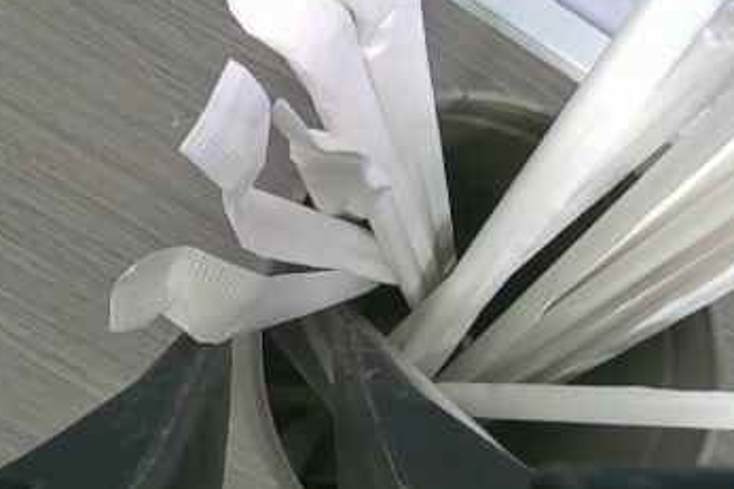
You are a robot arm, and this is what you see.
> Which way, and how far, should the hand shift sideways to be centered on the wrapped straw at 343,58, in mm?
right: 11
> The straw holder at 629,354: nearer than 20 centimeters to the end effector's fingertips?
yes
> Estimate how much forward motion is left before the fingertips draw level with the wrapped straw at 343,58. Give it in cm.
2.7
